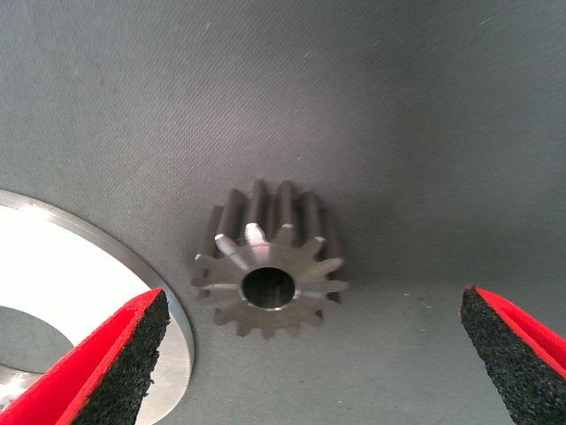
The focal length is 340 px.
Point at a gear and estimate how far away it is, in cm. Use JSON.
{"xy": [268, 254], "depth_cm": 8.4}
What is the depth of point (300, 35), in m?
0.081
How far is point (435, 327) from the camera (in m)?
0.134
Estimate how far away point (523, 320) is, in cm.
8.0
